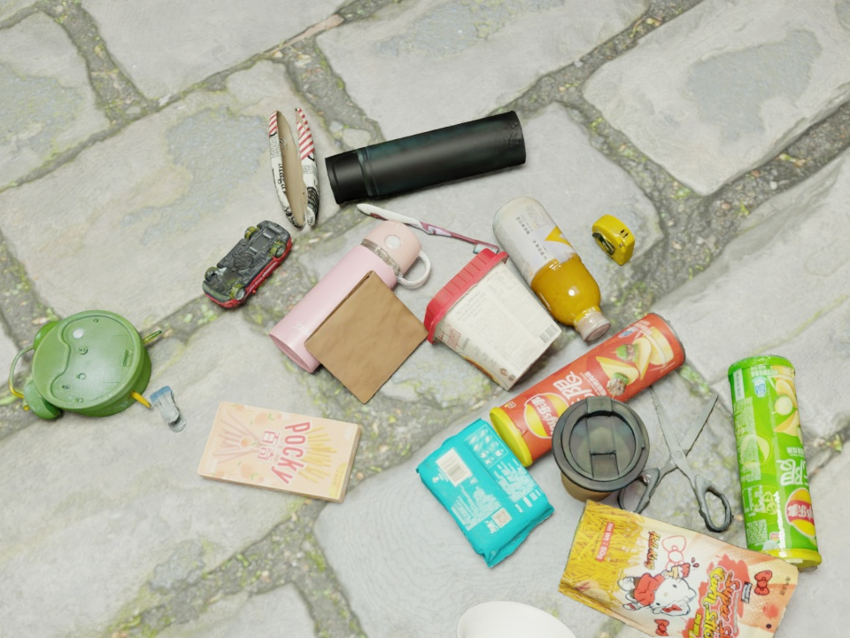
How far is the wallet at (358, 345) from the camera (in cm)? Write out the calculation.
Opposite edges: (401, 301), (332, 375)
Real size across the view ≈ 11.2 cm
Size in pixels = √((401 − 332)² + (375 − 301)²) = 101 px
Focal length ≈ 810 px
Depth = focal length × real size / size in pixels = 810 × 11.2 / 101 = 89.8 cm
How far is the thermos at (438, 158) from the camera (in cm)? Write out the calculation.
Opposite edges: (330, 184), (524, 137)
Real size across the view ≈ 25.0 cm
Size in pixels = √((524 − 330)² + (184 − 137)²) = 200 px
Depth = focal length × real size / size in pixels = 810 × 25.0 / 200 = 101.2 cm
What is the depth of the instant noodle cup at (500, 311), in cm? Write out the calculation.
Opposite edges: (450, 280), (534, 363)
Real size across the view ≈ 13.1 cm
Size in pixels = √((534 − 450)² + (363 − 280)²) = 118 px
Depth = focal length × real size / size in pixels = 810 × 13.1 / 118 = 89.9 cm
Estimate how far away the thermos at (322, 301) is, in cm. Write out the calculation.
Opposite edges: (283, 353), (417, 237)
Real size across the view ≈ 20.5 cm
Size in pixels = √((417 − 283)² + (353 − 237)²) = 177 px
Depth = focal length × real size / size in pixels = 810 × 20.5 / 177 = 93.8 cm
